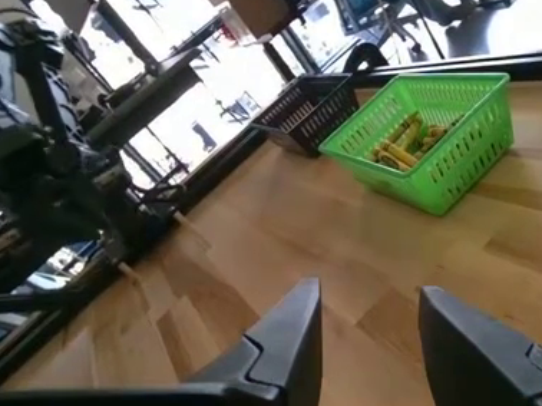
Operator question: how far should I jog the arm left/right and up/down to center on the green bin near x=449, y=95 (cm)?

right by 8.5 cm and up by 1.8 cm

